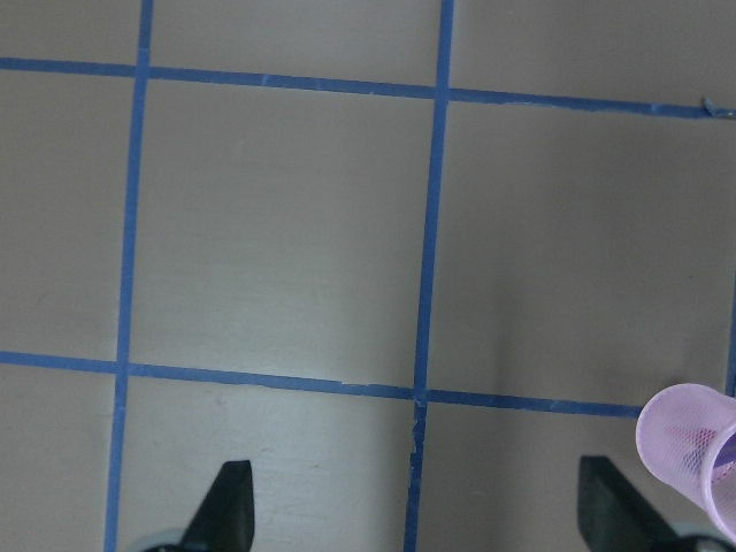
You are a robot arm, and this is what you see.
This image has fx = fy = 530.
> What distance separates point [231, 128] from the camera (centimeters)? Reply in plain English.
The distance from the camera to point [231, 128] is 42.6 centimeters.
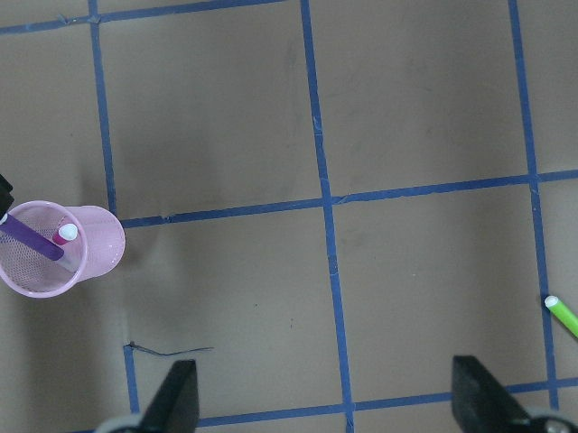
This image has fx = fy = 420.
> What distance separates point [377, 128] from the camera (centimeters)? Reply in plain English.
The distance from the camera to point [377, 128] is 48.2 centimeters.
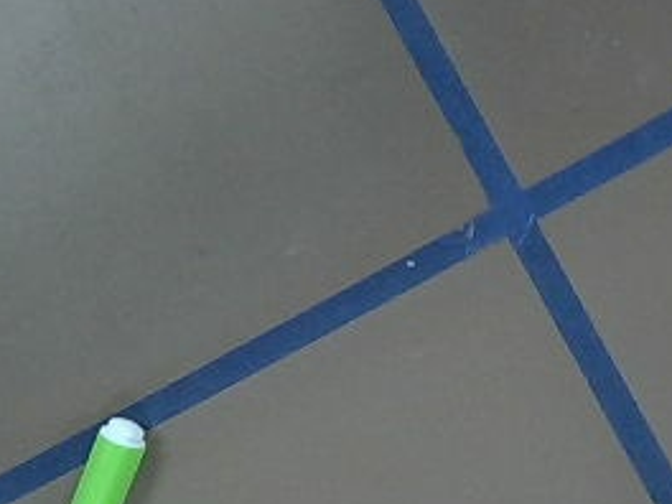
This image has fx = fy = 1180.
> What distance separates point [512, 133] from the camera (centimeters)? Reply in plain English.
The distance from the camera to point [512, 133] is 36.7 centimeters.
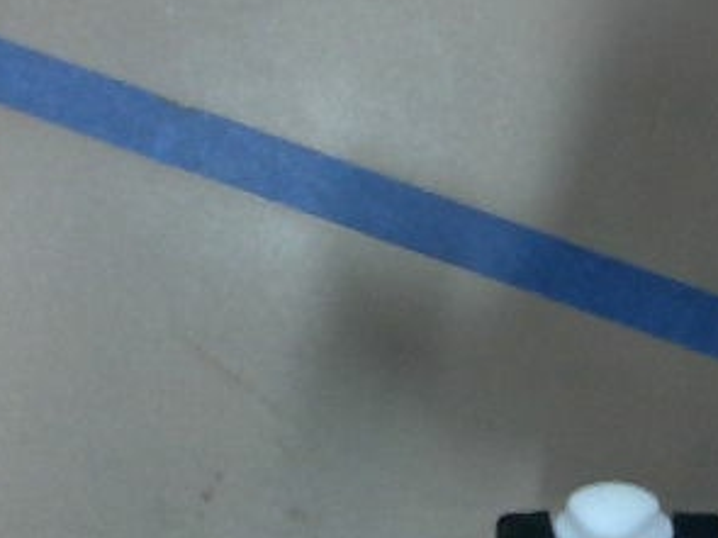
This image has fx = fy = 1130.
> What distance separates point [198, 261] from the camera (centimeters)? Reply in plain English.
The distance from the camera to point [198, 261] is 18.5 centimeters.
